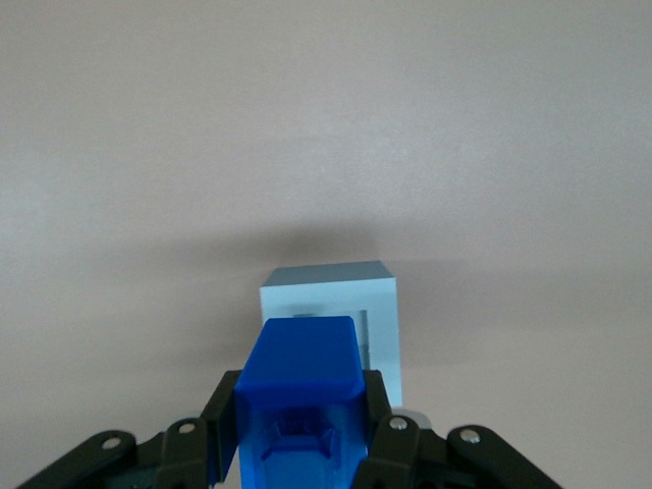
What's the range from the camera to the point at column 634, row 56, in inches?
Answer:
12.9 in.
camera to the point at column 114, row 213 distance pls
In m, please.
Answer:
0.334 m.
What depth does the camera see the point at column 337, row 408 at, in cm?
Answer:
12.9 cm.
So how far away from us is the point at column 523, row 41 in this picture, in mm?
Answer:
324 mm.
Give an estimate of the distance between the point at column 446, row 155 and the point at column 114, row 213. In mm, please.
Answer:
288 mm.
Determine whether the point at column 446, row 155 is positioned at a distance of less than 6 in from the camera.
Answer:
Nope.
